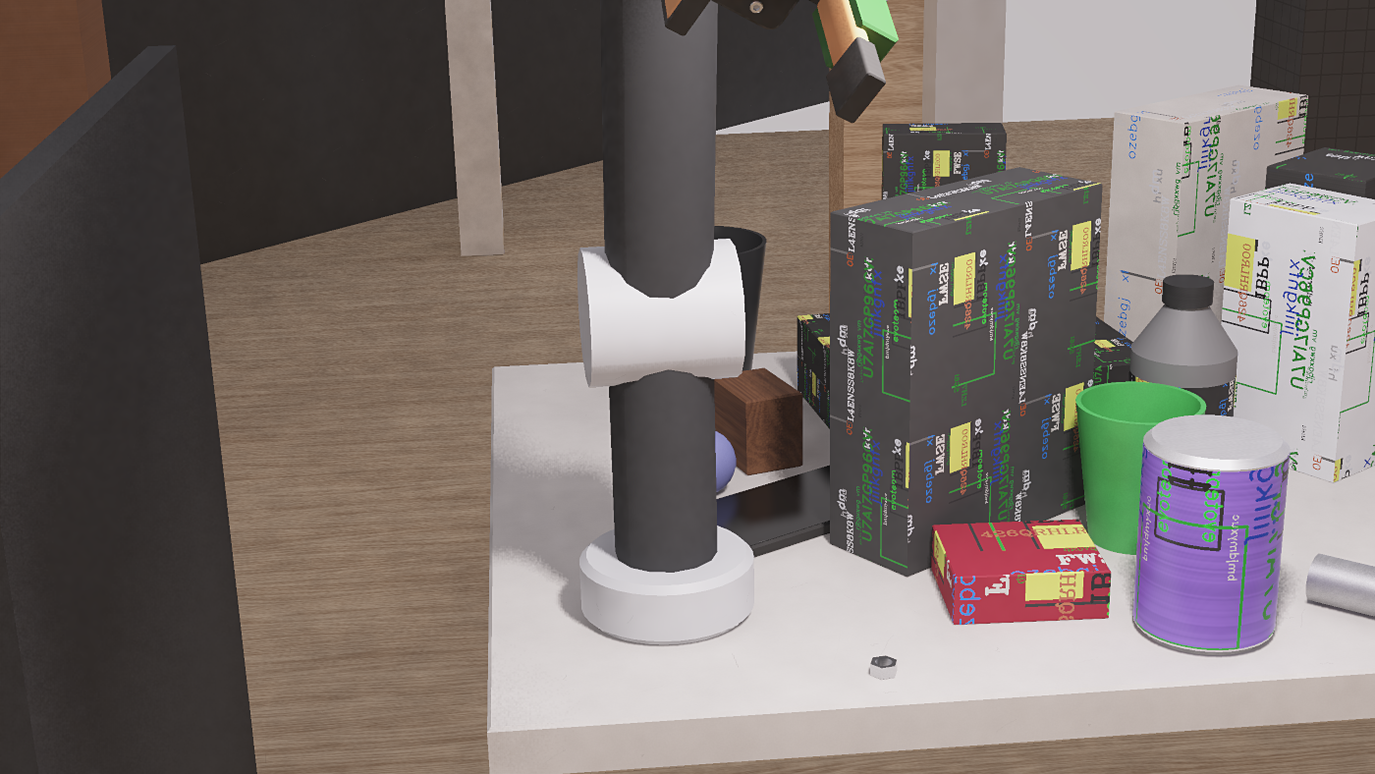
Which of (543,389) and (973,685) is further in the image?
(543,389)

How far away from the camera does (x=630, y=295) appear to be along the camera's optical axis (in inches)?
38.17

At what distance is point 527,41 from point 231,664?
12.514 feet

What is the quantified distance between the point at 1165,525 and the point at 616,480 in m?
0.29

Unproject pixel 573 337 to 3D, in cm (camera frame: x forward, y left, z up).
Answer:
(386.2, 23.3, 10.1)

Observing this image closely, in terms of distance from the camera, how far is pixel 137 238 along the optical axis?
1213mm

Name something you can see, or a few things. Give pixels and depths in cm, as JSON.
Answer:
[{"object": "nut", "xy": [883, 667], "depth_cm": 97.7}, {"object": "can", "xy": [1210, 533], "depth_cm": 97.0}]

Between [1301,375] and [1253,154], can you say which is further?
[1253,154]

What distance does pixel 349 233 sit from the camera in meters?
4.71

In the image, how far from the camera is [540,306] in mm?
4071

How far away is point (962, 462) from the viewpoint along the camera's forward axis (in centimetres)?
110.1

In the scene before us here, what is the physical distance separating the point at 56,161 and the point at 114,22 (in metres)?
3.35

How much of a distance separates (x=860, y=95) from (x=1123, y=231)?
787 millimetres

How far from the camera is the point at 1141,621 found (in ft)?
3.33

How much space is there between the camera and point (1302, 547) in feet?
3.68

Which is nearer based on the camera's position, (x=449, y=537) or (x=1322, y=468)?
(x=1322, y=468)

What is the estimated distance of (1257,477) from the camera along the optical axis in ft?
3.15

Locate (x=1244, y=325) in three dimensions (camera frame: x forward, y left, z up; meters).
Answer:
(1.240, -0.364, 0.040)
